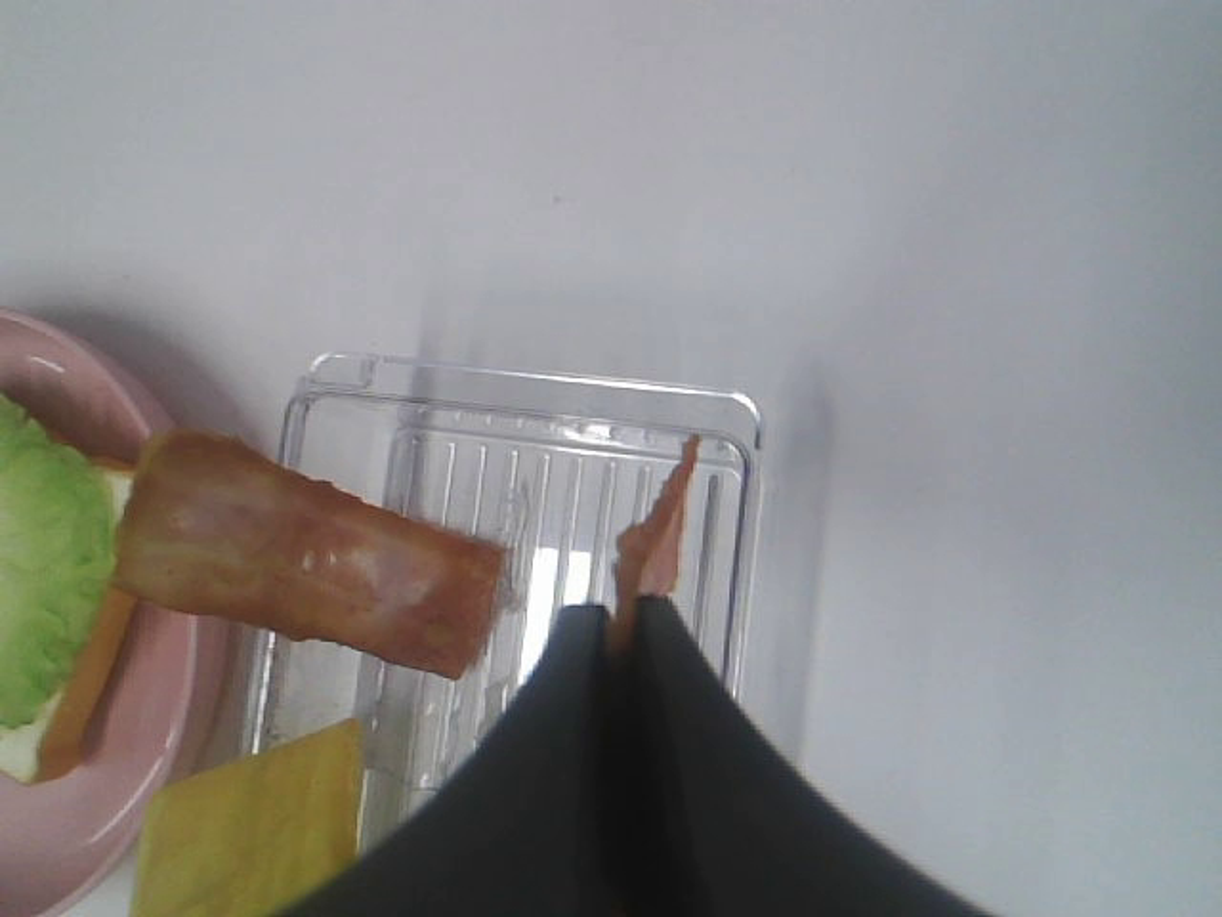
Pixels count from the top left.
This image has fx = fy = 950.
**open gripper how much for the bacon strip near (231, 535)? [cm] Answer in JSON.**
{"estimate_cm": 4}

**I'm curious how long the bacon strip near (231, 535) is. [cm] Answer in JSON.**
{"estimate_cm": 11}

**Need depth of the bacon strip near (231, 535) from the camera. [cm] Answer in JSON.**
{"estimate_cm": 25}

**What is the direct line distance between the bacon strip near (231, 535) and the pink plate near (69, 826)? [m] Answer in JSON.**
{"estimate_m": 0.16}

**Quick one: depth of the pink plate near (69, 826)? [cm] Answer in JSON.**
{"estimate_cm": 32}

